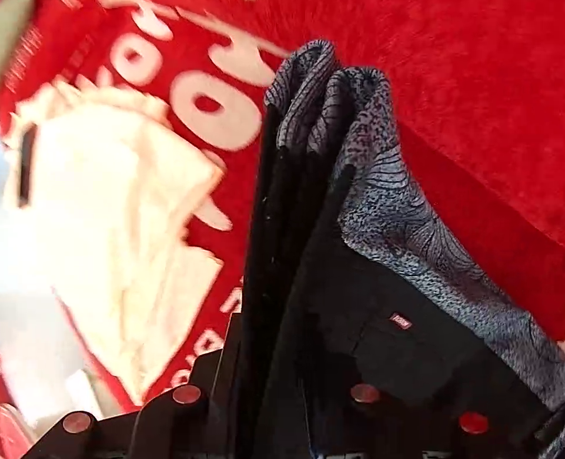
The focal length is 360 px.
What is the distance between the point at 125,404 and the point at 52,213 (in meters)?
0.278

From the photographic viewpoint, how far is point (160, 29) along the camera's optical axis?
1.217 ft

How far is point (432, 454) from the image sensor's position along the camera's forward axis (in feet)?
0.191

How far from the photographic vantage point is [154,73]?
37.5 centimetres

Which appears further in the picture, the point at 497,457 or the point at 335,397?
the point at 335,397

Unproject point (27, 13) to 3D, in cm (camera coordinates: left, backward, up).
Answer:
(64.0, -61.9, 54.5)

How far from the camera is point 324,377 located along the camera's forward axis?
0.274ft

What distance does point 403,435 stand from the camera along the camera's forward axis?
6.2 cm

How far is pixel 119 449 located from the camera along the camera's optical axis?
2.41 inches

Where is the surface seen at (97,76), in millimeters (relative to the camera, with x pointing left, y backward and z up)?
(258, -429, 216)

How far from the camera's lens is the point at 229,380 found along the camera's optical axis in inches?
3.19

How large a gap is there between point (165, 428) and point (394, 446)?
0.046 meters

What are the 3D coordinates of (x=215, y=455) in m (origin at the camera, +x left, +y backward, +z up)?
(0.013, -0.062, -0.045)

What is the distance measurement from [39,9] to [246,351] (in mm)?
935

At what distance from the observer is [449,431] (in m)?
0.063

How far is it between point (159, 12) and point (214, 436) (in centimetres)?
46.0

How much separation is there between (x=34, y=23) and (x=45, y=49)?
165 millimetres

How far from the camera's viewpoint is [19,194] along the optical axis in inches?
19.98
